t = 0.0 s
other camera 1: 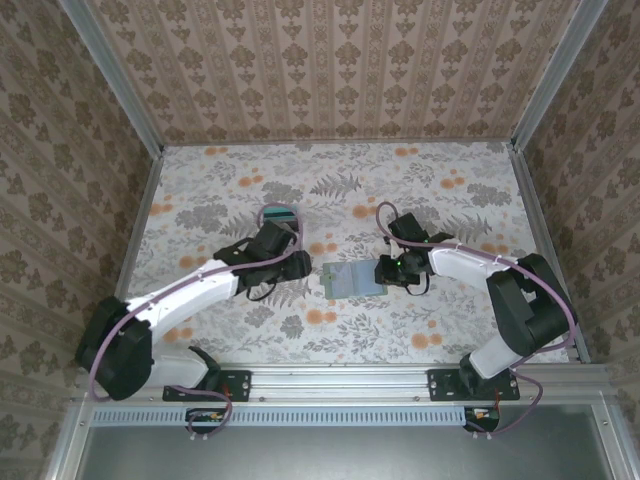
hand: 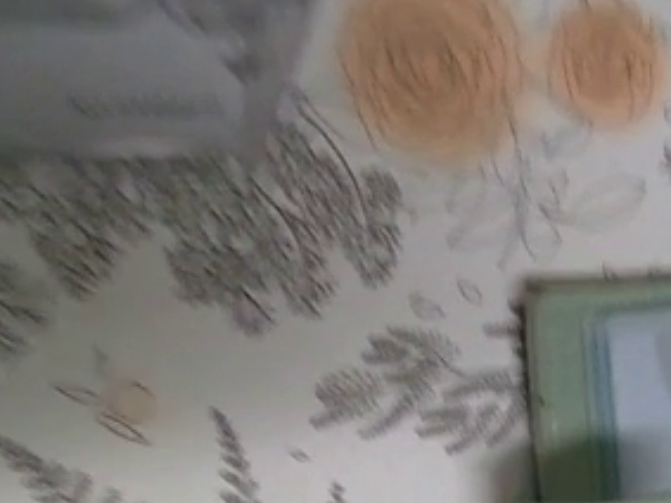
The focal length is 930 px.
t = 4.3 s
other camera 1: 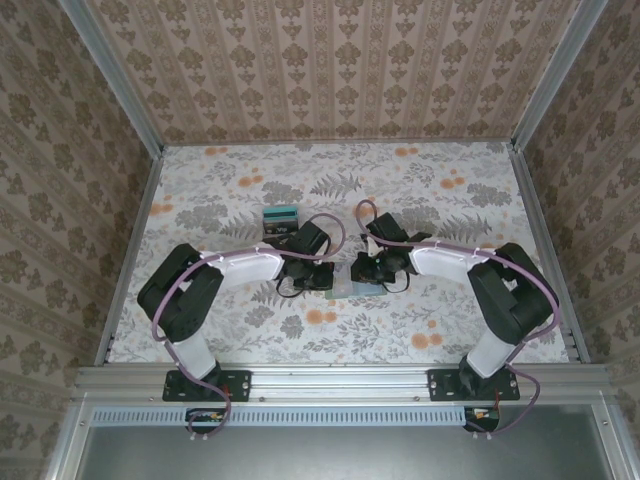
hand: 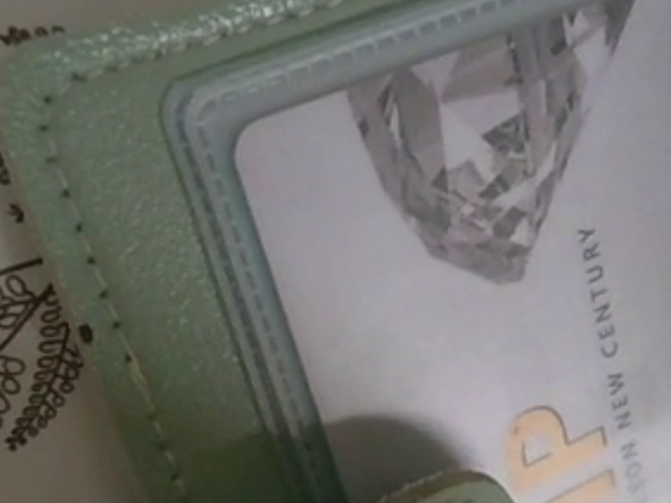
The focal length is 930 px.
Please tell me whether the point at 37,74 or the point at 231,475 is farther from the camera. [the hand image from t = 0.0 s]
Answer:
Farther: the point at 231,475
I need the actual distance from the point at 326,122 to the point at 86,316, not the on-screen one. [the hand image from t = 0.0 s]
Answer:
6.0 cm
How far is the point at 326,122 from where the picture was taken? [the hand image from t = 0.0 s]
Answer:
It's 18.6 cm away.
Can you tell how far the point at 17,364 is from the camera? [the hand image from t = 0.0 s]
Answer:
Approximately 16.3 cm.
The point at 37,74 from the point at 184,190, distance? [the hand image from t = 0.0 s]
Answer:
Looks like 3.6 cm.
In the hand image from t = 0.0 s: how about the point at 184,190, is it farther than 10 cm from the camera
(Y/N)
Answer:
Y
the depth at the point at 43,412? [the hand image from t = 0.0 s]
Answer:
The depth is 16.3 cm.
